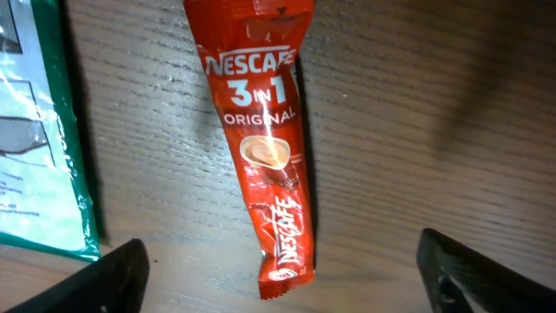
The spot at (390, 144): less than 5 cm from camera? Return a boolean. false
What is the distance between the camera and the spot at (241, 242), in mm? 155 mm
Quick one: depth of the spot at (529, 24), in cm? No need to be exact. 8 cm
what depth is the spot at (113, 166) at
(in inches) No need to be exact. 5 in
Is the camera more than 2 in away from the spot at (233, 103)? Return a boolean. true
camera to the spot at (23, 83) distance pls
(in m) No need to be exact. 0.09 m
